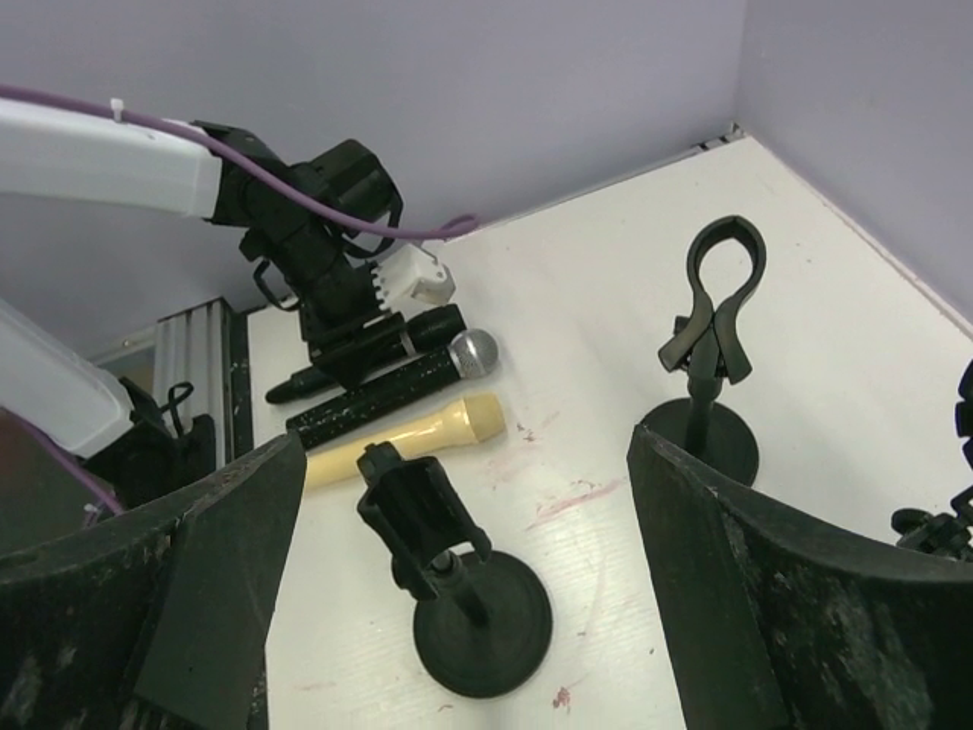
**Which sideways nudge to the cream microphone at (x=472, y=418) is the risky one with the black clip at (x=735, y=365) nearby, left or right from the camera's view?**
Right

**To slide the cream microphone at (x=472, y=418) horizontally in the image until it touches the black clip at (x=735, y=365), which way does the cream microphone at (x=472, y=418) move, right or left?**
Right

